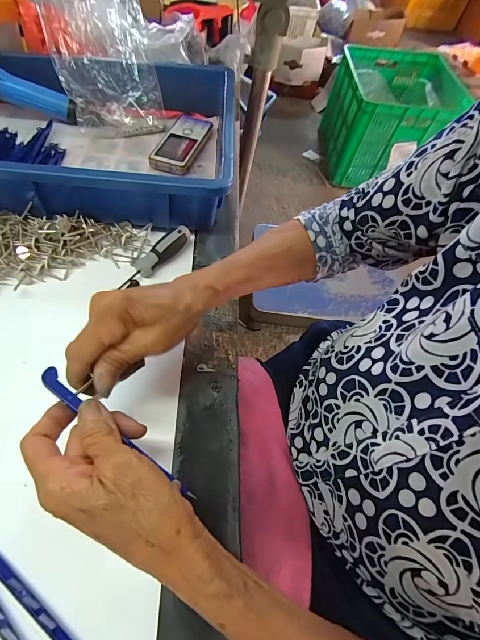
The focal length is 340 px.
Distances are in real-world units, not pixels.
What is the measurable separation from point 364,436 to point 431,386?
0.065 meters

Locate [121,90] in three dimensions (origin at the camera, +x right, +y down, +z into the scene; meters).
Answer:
(-0.185, -0.347, 0.512)

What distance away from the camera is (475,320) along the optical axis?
0.204 metres

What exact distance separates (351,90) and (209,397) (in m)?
1.866

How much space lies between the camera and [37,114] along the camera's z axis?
0.508m

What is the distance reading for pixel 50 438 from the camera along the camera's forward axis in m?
0.186

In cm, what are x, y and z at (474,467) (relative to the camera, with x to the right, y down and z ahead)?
(11.8, 7.7, 19.2)

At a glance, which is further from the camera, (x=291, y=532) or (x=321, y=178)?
(x=321, y=178)

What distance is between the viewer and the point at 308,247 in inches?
13.45

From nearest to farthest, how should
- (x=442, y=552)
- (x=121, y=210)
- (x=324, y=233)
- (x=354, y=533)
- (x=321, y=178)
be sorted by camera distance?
(x=442, y=552), (x=354, y=533), (x=324, y=233), (x=121, y=210), (x=321, y=178)

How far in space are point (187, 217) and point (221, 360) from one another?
183 mm

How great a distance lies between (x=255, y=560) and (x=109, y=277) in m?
0.312

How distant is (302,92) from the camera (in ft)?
7.815

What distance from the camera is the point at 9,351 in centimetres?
29.7

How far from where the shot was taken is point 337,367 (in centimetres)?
29.9

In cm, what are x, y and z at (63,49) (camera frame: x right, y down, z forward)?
(-25.9, -38.8, 47.7)

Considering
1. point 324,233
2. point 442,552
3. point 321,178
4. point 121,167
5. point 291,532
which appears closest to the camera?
point 442,552

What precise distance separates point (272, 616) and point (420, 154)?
0.312m

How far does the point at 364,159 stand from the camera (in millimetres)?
1735

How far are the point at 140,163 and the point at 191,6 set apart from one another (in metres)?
0.501

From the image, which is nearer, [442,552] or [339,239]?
[442,552]

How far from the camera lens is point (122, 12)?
0.503 metres

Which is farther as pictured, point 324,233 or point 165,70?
point 165,70
